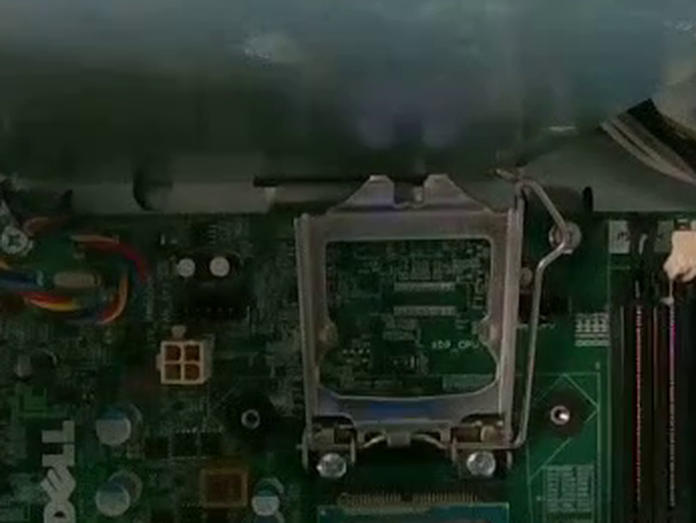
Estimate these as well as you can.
From where the picture was taken, the pale grey metal box at [328, 19] is about 6.9 cm away.
The estimated distance from the pale grey metal box at [328, 19] to pixel [176, 226] is 13.0 cm.
From the camera's viewpoint, the farther of pixel [176, 226] and pixel [117, 31] is pixel [176, 226].
The camera is separated from pixel [133, 491] by 19.1 cm.
Seen from the camera, of pixel [284, 349] and pixel [491, 129] the further one is pixel [284, 349].
